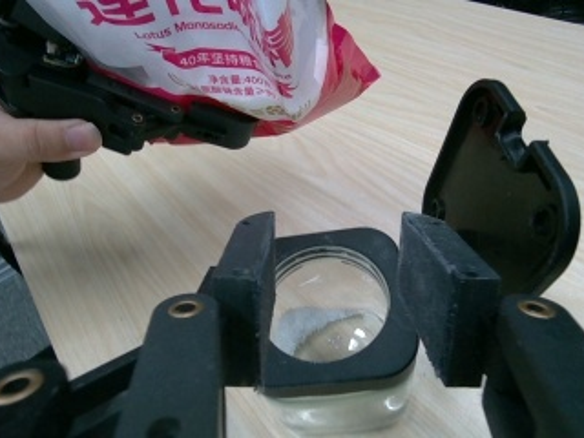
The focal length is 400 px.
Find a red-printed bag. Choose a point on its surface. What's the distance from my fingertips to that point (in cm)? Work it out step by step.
Where the fingertips would meet: at (335, 241), depth: about 11.2 cm
Red-printed bag: at (305, 77), depth: about 16.9 cm
Ahead = object depth - fingertip depth = 16.9 - 11.2 = 5.7 cm
Right of the fingertips: about -0.8 cm
Down from the fingertips: about -6.7 cm
Total distance = sqrt(ahead^2 + right^2 + down^2) = sqrt(5.7^2 + (-0.8)^2 + (-6.7)^2) = 8.8 cm
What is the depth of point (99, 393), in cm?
6.5
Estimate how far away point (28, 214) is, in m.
0.374
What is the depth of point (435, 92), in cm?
40.0
